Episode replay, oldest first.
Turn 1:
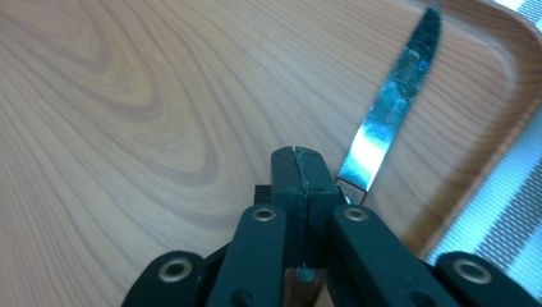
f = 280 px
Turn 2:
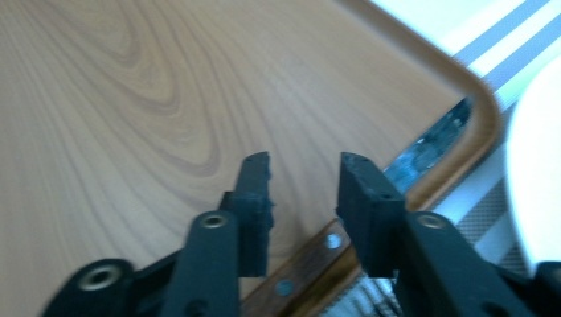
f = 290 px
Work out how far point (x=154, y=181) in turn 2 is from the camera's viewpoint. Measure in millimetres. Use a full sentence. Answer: Relative to the camera, point (x=154, y=181) in turn 2 sits at a depth of 143 mm.
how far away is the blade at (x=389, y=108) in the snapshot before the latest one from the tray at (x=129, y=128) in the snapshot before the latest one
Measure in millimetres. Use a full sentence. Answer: The vector from the tray at (x=129, y=128) in the snapshot before the latest one to the blade at (x=389, y=108) in the snapshot before the latest one has a length of 122 mm.
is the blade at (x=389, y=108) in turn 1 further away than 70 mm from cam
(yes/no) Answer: Yes.
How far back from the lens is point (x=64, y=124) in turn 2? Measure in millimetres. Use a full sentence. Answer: The camera's distance to point (x=64, y=124) in turn 2 comes out to 160 mm.
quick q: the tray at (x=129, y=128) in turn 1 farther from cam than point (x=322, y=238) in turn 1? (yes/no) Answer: Yes.
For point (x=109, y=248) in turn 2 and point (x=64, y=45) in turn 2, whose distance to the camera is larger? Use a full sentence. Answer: Comparing how far point (x=109, y=248) in turn 2 and point (x=64, y=45) in turn 2 are from the camera, the farther is point (x=64, y=45) in turn 2.
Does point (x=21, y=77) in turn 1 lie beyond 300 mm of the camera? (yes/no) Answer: No.
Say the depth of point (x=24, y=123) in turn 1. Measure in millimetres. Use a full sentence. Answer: Looking through the camera, point (x=24, y=123) in turn 1 is about 145 mm away.
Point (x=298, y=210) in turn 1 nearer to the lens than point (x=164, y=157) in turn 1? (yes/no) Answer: Yes.
